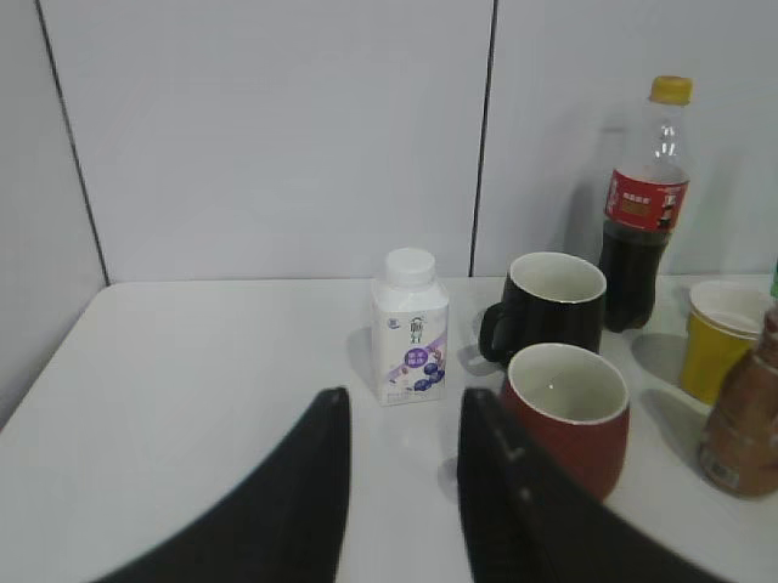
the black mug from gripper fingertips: 376mm
